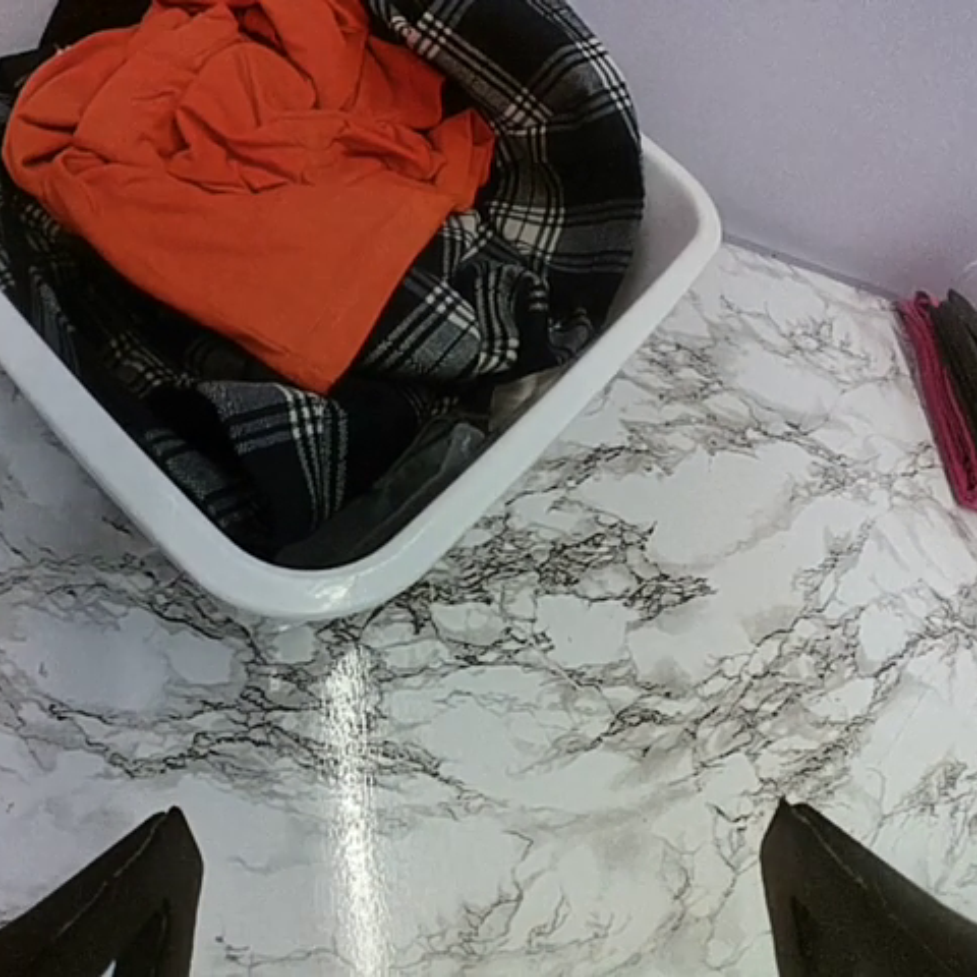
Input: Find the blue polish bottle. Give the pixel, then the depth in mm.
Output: There isn't a blue polish bottle in this view.
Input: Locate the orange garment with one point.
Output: 249,171
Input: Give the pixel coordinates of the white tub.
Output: 322,591
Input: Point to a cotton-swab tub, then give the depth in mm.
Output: I can't tell, because I don't see any cotton-swab tub.
